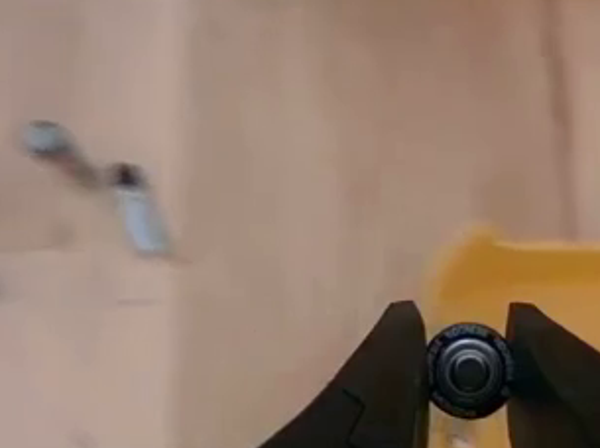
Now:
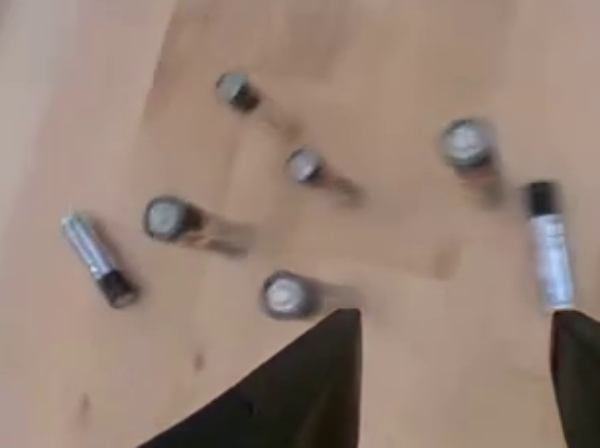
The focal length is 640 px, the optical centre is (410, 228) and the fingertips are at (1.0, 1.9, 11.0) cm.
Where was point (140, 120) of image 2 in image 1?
out of view
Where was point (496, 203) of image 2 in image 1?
[89, 186]
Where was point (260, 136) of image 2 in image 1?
out of view
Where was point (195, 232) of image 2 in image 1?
out of view
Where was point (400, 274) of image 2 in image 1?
[20, 253]
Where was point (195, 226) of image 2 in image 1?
out of view
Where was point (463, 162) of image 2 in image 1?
[39, 148]
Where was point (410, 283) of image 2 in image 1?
[30, 258]
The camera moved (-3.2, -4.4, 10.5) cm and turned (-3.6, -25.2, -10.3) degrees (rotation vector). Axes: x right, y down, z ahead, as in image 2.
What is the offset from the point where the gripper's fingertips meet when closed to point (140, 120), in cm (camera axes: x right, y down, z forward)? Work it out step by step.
In image 1: out of view, so can't triangulate
Estimated depth ≈ 26.0 cm
Right of the camera = (x - centre x) × depth / focal length = (140 - 410) × 26.0 / 640 = -11.0 cm
Down from the camera = (y - centre y) × depth / focal length = (120 - 228) × 26.0 / 640 = -4.4 cm
Offset = (right, down, depth) - fingertips = (-11.0, -4.4, 26.0) - (1.0, 1.9, 11.0) = (-12.0, -6.3, 15.0) cm
If I closed now, would that point be between the fingertips? no
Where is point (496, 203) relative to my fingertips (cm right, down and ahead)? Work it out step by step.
In image 1: (89, 186)
Lens distortion: small
Corrected for the turn = (89, 186) rotated by (3.6, 25.2, 10.3) degrees = (406, 124)
Disparity in x = 406 - 496 = -90 px
Pixels from centre = 406 - 410 = -4 px
Depth = (focal length × move right - pixels from centre × move ahead) / disparity = (640 × (-3.2) - (-4) × 10.5) / (-90) = (-2048 - (-42)) / (-90) = -2006 / (-90) = 22.3 cm
Right of the camera = (x - centre x) × depth / focal length = (496 - 410) × 22.3 / 640 = 3.0 cm
Down from the camera = (y - centre y) × depth / focal length = (203 - 228) × 22.3 / 640 = -0.9 cm
Offset = (right, down, depth) - fingertips = (3.0, -0.9, 22.3) - (1.0, 1.9, 11.0) = (2.0, -2.8, 11.3) cm
If I closed now, would that point be between the fingertips? no
